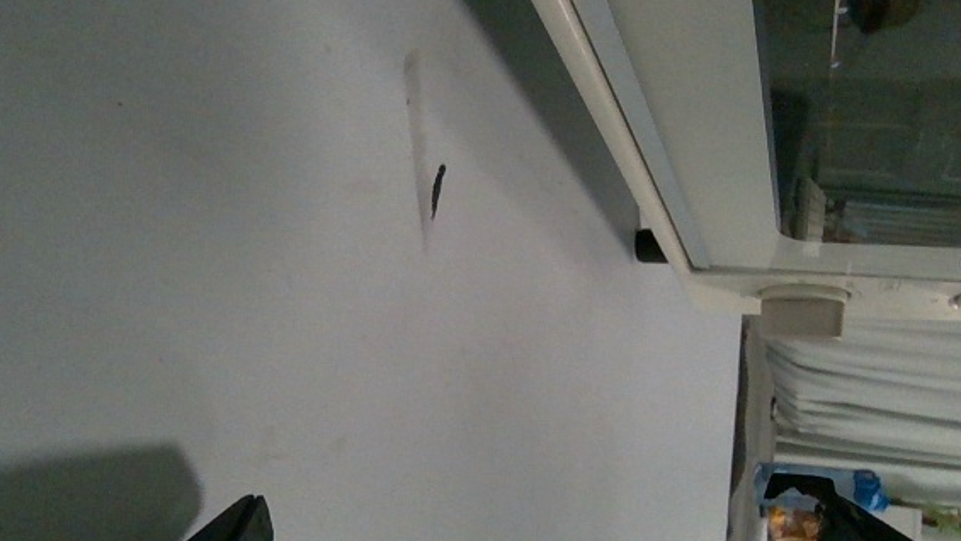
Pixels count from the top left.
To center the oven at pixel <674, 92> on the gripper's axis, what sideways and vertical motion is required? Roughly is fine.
0.04 meters right, 0.04 meters up.
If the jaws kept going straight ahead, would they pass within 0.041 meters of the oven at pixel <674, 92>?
no
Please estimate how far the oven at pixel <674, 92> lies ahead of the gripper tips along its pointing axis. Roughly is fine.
0.10 meters forward.
